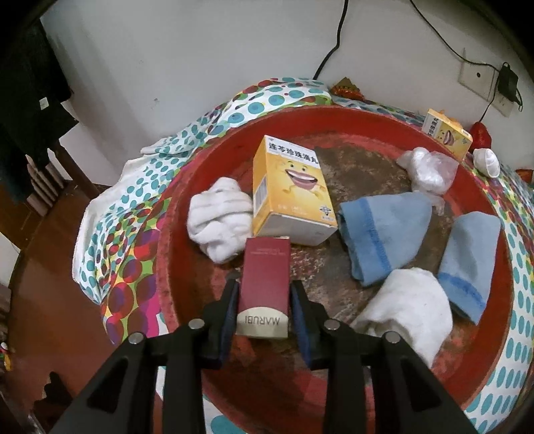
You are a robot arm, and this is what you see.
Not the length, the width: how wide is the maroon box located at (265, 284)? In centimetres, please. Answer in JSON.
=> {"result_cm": 2.6}
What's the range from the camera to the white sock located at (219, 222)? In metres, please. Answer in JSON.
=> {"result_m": 0.136}
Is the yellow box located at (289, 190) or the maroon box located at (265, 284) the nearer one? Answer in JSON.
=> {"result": "maroon box"}
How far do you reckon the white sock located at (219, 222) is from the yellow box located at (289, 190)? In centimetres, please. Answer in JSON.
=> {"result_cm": 5.2}
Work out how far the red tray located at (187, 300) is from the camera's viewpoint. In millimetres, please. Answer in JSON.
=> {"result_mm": 117}
